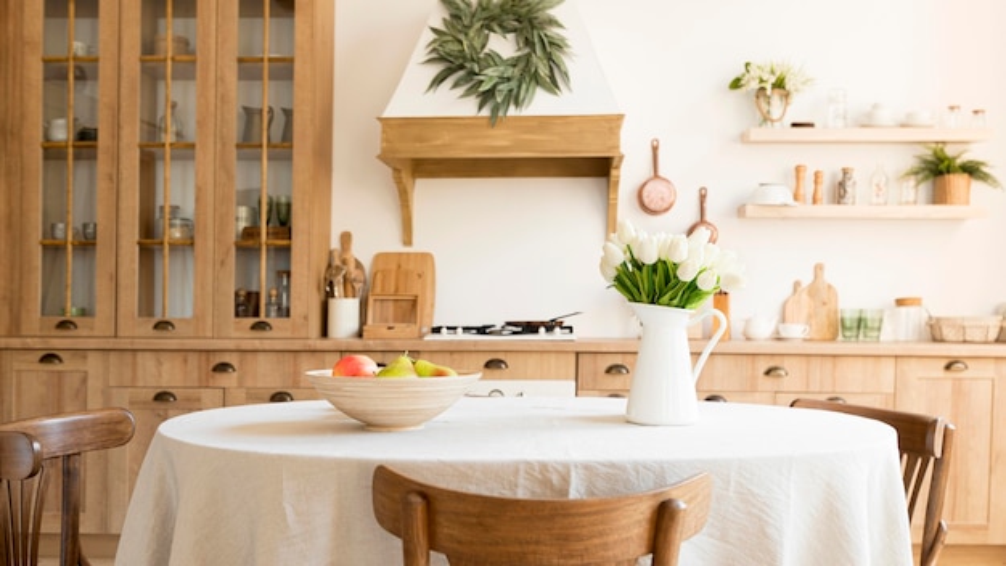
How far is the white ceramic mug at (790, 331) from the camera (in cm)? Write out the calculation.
Opposite edges: (776, 331), (808, 331)
True span ≈ 13.4 cm
Span in pixels = 808 - 776 = 32 px
Focal length ≈ 880 px
Depth = focal length · true span / span in pixels = 880 · 13.4 / 32 = 368.5 cm
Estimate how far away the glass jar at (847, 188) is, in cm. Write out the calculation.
Opposite edges: (846, 166), (845, 204)
True span ≈ 16.3 cm
Span in pixels = √((846 - 845)² + (204 - 166)²) = 38 px
Depth = focal length · true span / span in pixels = 880 · 16.3 / 38 = 377.5 cm
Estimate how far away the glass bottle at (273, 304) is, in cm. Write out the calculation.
Opposite edges: (273, 286), (272, 318)
True span ≈ 12.7 cm
Span in pixels = √((273 - 272)² + (318 - 286)²) = 32 px
Depth = focal length · true span / span in pixels = 880 · 12.7 / 32 = 349.2 cm
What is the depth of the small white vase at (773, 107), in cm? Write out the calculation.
Opposite edges: (773, 88), (773, 127)
True span ≈ 16.6 cm
Span in pixels = 127 - 88 = 39 px
Depth = focal length · true span / span in pixels = 880 · 16.6 / 39 = 374.6 cm
